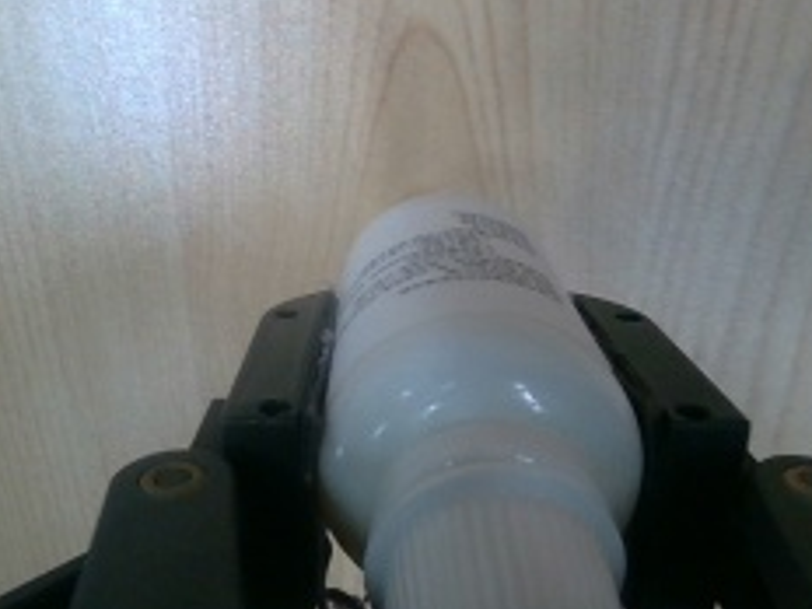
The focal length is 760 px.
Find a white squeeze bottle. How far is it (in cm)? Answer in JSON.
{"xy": [481, 442], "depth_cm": 6.8}
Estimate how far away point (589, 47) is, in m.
0.134
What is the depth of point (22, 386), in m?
0.163
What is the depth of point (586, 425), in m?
0.073
